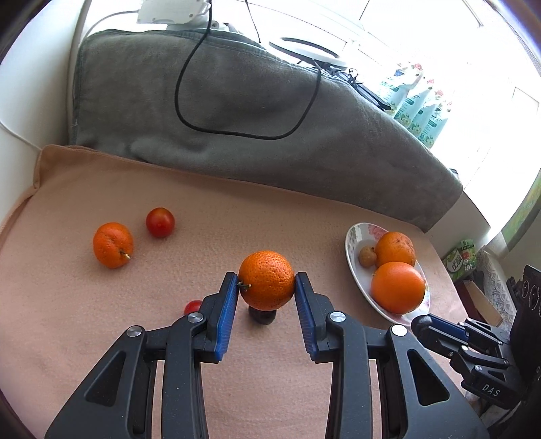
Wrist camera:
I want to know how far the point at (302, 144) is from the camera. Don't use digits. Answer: Twenty-five centimetres
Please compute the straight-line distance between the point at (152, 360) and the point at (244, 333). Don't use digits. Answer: Eleven centimetres
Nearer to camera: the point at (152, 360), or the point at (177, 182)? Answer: The point at (152, 360)
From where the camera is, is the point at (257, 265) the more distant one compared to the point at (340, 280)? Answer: No
